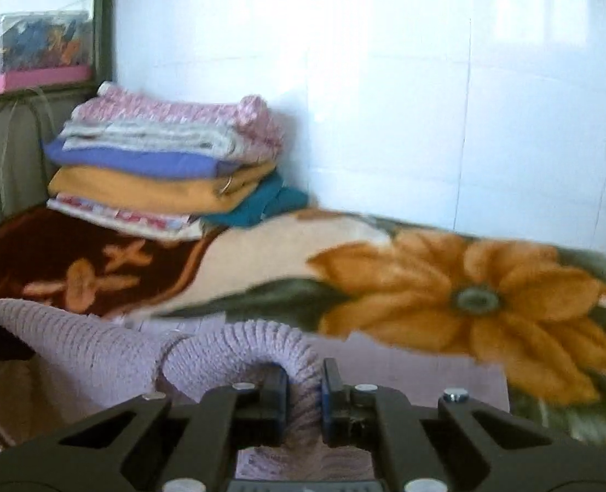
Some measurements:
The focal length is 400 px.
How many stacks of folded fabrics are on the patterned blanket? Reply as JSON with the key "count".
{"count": 1}

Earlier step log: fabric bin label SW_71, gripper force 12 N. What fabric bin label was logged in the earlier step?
The fabric bin label was SW_71.

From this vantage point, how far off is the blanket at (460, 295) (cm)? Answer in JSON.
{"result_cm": 56.5}

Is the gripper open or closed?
The gripper looks nearly closed, with its jaws close together on the knit fabric.

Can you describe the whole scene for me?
A black gripper is at the bottom of the view, with a pale purple ribbed knit fabric at its jaws. Beyond it is a bed-like surface covered with a plush floral blanket, and a pile of folded fabrics sits at the back left. The wall behind is covered in white tiles.

